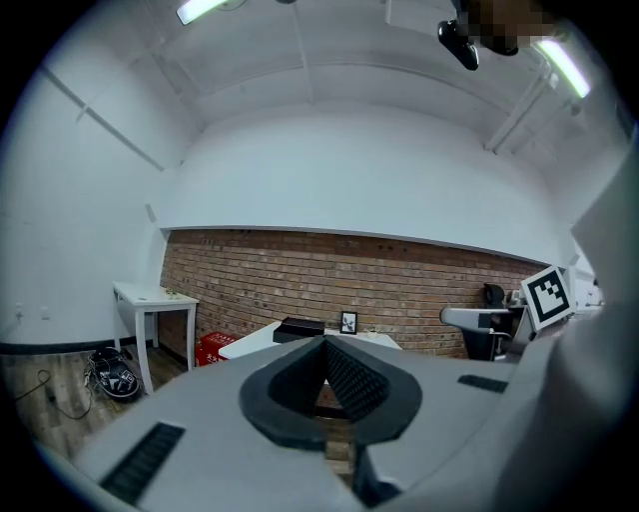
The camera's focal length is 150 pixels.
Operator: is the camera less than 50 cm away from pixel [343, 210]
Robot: no
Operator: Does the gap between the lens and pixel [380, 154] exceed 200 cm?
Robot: no
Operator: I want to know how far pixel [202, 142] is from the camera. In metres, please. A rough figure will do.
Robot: 1.43 m
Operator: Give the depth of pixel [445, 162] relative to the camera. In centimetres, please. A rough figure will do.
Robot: 100 cm
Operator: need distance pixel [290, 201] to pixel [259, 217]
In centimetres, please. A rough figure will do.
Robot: 26 cm
